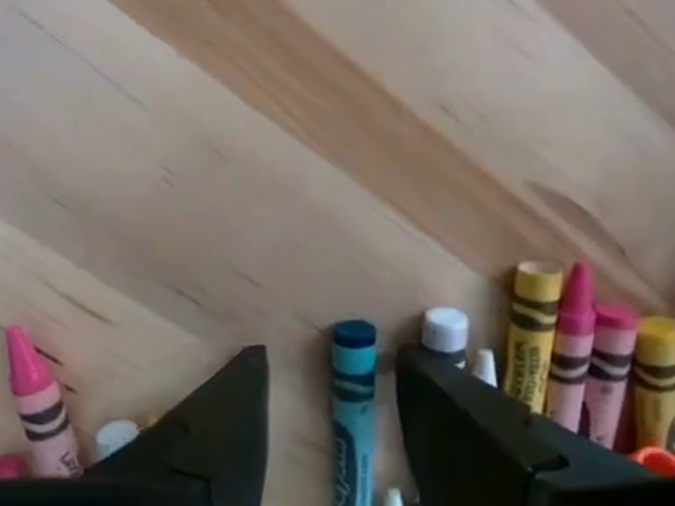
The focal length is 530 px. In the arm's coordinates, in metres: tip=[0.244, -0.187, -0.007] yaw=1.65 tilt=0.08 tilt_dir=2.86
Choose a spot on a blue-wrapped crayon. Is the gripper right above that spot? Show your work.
Blue-wrapped crayon: at (350, 424)
Going straight down, the gripper lands at: (342, 365)
Error right in the image: about 0.002 m
Error up in the image: about -0.012 m
Image right, in the arm's axes = (cos(yaw), sin(yaw)) = (cos(1.65), sin(1.65)) = (-0.079, 0.997)
Image up, in the arm's axes = (-sin(yaw), cos(yaw)) = (-0.997, -0.079)
Move = error right * image right + error up * image up = 0.002 * (-0.079, 0.997) + (-0.012) * (-0.997, -0.079) = (0.012, 0.003) m
New position = tip + move = (0.244, -0.187) + (0.012, 0.003) = (0.256, -0.184) m
Length of the move = sqrt(0.012^2 + 0.003^2) = 0.012 m
Lined up (within 0.02 m)? 0.012 < 0.02, so yes
